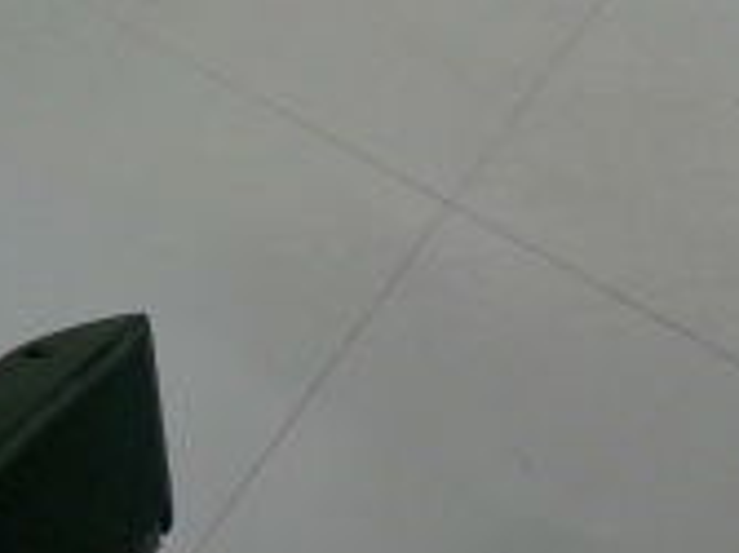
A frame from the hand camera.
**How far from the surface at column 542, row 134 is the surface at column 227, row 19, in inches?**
around 3.3in

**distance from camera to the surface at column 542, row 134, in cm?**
around 20.9cm

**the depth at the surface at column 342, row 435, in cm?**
around 19.2cm

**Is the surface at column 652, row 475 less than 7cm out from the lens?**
no

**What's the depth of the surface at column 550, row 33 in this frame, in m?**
around 0.219m

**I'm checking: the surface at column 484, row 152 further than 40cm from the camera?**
no

